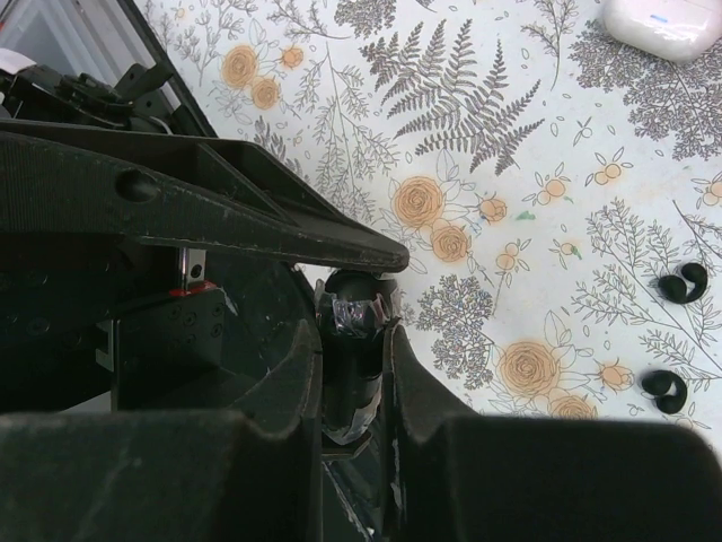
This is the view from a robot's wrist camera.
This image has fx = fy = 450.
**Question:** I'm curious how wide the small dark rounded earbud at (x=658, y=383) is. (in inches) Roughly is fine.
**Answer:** The small dark rounded earbud at (x=658, y=383): about 1 in.

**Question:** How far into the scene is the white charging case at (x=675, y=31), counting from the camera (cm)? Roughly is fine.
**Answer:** 26 cm from the camera.

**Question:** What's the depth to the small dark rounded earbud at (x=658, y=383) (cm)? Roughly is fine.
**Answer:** It's 28 cm away.

